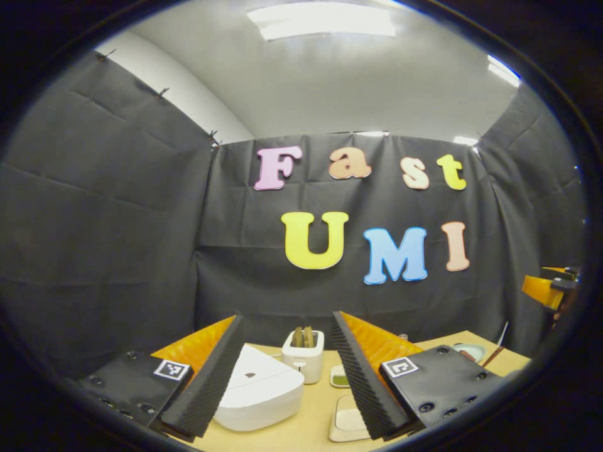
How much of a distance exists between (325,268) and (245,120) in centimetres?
328.8

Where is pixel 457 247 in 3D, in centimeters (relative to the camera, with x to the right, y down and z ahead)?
(87.0, 12.6, 86.1)

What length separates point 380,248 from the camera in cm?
95.8

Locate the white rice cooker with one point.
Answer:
(256,392)

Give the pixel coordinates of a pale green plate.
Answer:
(473, 352)

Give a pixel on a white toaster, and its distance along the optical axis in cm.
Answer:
(303, 354), 50.6 cm

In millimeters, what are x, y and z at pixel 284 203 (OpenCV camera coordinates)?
(-99, -150, 1144)

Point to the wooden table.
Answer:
[319, 421]

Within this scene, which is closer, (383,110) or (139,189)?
(139,189)

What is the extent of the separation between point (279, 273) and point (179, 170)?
92.3 centimetres

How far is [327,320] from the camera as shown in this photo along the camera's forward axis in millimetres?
909

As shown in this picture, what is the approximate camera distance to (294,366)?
0.485m

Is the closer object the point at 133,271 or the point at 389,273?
the point at 133,271

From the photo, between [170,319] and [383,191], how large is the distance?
1.418 metres

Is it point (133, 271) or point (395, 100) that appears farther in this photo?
point (395, 100)

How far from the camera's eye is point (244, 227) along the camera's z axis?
3.711ft

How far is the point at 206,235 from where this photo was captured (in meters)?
1.149

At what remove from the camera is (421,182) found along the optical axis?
994 mm

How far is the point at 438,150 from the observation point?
40.65 inches

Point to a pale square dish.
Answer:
[348,421]

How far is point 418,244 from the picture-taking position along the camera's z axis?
0.931 m

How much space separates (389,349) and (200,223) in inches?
52.20
